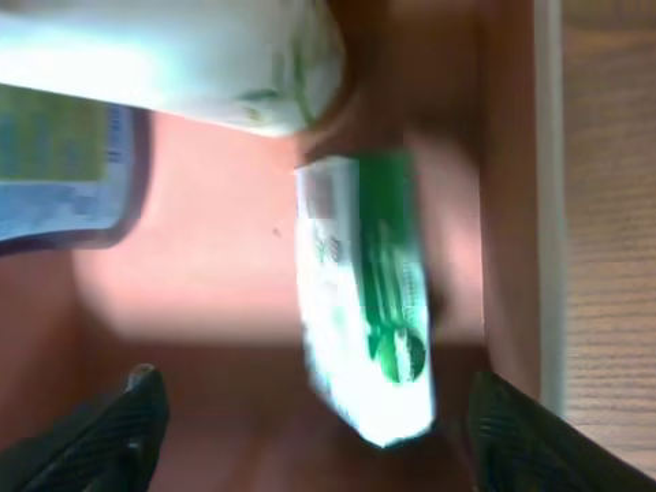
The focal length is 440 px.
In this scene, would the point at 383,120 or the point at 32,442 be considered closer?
the point at 32,442

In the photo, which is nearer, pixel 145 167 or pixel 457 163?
pixel 457 163

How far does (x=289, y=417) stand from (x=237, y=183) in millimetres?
107

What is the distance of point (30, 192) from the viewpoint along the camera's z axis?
0.440 feet

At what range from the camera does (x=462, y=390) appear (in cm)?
18.3

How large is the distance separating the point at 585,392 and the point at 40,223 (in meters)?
0.209

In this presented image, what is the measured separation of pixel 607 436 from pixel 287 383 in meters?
0.130

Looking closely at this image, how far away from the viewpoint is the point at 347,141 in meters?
0.180

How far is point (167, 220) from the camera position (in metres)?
0.199

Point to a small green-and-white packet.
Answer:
[364, 308]

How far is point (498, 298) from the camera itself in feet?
0.545

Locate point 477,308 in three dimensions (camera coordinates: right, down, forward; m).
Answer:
(0.059, 0.025, 0.179)

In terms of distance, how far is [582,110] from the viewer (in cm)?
16.5

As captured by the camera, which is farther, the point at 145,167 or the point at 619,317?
the point at 145,167

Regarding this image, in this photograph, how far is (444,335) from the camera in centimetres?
18.2

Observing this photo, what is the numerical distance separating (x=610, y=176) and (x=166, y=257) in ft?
0.606

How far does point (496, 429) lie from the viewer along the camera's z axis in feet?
0.265

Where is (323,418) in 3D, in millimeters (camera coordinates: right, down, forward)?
(-2, 76, 196)
